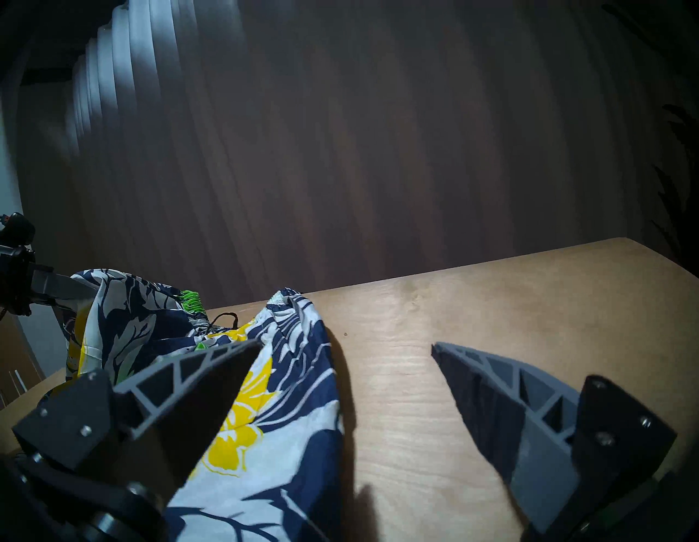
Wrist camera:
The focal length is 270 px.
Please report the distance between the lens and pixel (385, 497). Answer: 5.0 inches
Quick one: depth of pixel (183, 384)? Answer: 2.8 inches
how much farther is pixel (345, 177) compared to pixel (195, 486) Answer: 33.1 inches
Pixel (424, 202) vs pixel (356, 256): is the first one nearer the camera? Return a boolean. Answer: True
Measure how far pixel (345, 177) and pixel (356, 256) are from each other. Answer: 12.1 inches
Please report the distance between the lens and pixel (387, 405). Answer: 7.7 inches
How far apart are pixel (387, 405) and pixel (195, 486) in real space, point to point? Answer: 5.9 inches
